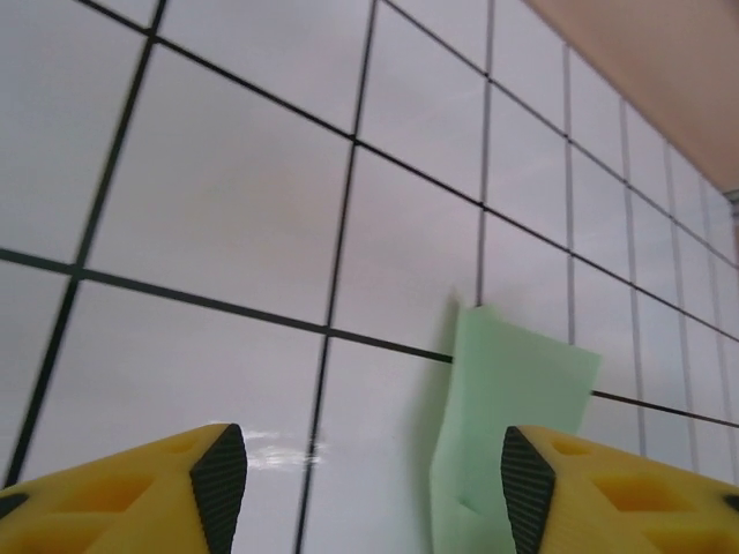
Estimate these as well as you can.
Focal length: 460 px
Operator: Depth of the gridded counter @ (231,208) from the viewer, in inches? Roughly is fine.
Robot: 7 in
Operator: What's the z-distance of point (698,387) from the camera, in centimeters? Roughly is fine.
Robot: 44 cm
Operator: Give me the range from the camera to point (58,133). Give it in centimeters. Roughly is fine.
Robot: 16 cm
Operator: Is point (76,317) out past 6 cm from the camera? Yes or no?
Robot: Yes
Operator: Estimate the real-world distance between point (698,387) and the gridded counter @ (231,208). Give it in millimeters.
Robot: 479 mm
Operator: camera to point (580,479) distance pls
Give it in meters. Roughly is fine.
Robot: 0.07 m
